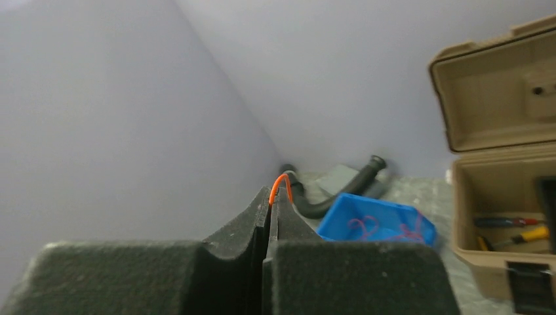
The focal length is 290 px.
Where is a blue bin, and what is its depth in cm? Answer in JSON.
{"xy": [362, 218], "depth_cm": 79.3}
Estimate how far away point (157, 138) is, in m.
0.82
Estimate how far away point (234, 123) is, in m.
1.02
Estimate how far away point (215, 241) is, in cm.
7.8
